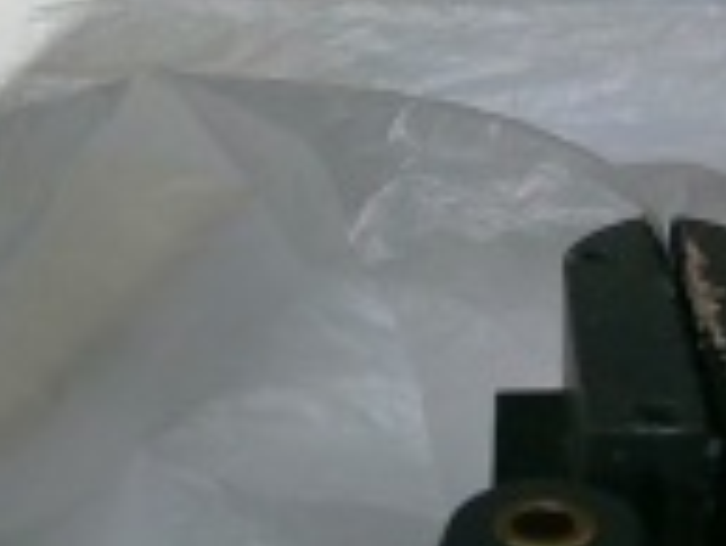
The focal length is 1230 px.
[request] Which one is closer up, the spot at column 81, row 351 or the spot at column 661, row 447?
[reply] The spot at column 661, row 447.
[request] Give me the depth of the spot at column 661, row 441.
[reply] About 7.4cm.
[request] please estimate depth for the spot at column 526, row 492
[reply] About 7.1cm.
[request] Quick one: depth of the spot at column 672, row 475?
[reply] About 7.4cm.
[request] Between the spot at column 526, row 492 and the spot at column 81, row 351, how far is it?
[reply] About 25.4cm.
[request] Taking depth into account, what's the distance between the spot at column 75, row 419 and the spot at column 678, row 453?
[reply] About 25.8cm.
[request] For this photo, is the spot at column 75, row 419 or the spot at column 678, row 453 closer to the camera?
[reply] The spot at column 678, row 453.
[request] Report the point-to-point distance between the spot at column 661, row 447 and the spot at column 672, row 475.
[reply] About 0.2cm.
